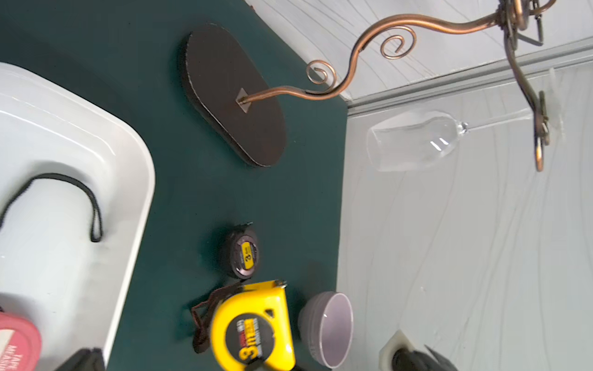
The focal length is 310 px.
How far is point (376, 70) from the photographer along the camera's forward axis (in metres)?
0.681

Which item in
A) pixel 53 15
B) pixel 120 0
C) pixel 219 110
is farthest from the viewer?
pixel 219 110

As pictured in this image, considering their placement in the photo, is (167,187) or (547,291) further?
(547,291)

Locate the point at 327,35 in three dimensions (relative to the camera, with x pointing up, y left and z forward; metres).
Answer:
(0.248, -0.050, 0.572)

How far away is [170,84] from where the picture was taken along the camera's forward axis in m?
0.359

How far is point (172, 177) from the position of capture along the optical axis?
352 millimetres

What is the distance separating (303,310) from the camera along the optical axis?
0.528m

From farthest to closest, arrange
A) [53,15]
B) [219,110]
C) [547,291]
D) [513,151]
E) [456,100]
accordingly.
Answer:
[456,100]
[513,151]
[547,291]
[219,110]
[53,15]

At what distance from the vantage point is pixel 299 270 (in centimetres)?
54.5

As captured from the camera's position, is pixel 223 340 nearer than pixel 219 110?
Yes

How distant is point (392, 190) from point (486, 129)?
0.638 feet

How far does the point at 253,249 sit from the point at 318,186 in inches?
9.44

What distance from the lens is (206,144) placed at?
0.397m

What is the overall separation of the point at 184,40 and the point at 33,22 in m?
0.164

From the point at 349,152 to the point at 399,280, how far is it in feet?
0.949

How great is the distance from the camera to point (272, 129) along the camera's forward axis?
48.3cm

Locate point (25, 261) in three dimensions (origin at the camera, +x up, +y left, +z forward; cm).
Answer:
(-6.1, 23.1, 23.2)

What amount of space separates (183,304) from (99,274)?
0.378 ft

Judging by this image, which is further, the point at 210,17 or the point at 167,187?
the point at 210,17

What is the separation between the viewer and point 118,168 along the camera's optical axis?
0.288 meters

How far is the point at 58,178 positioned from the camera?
25.4 cm

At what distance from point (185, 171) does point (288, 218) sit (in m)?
0.214

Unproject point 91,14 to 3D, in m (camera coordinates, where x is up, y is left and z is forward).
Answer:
(0.161, 0.207, 0.290)
